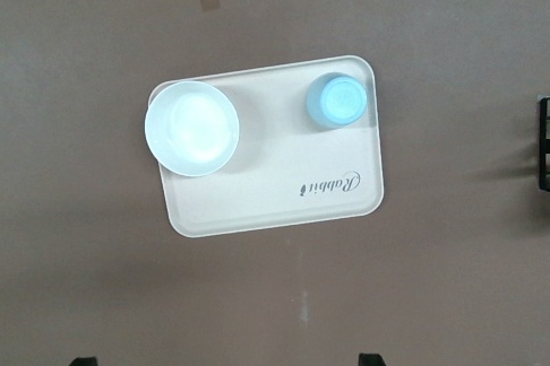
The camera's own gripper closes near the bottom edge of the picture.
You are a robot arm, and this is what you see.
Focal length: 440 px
distance from fingertips to the light blue cup at 336,97? (in centimetres) Answer: Around 40.8cm to the light blue cup at 336,97.
